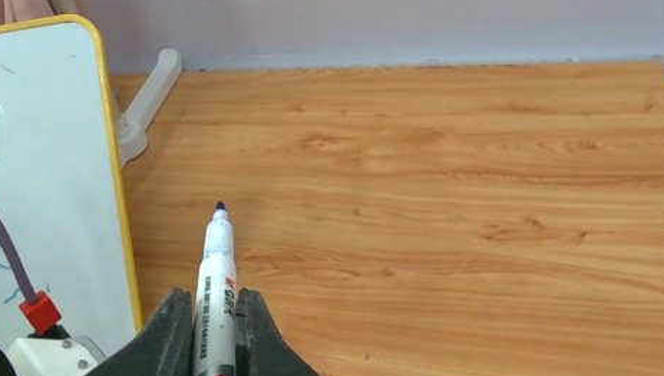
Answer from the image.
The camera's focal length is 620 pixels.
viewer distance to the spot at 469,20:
778mm
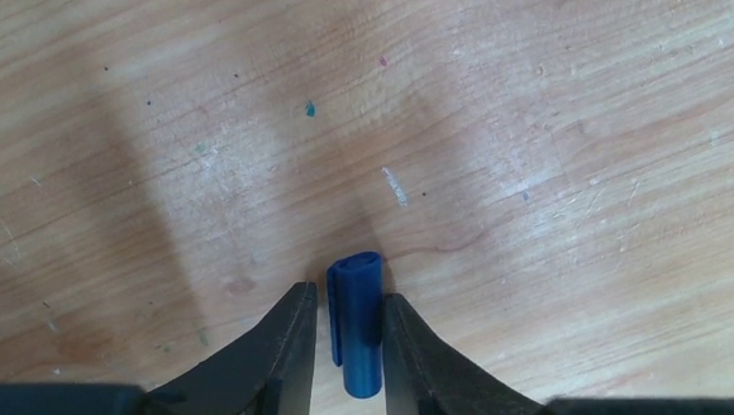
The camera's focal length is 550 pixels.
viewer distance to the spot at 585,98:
133mm
